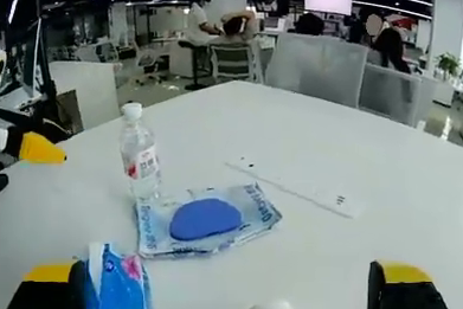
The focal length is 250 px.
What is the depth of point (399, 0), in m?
3.854
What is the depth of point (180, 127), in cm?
73.0
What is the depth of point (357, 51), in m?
0.978
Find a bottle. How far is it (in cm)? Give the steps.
Pixel: (137, 140)
Edge pixels: (122, 154), (155, 148)
Size in pixels = sqrt((155 - 122)**2 + (154 - 148)**2) = 34 px
Physical size ~ 5.3 cm
Distance from the camera = focal length * physical size / size in pixels = 250 * 5.3 / 34 = 39.0 cm
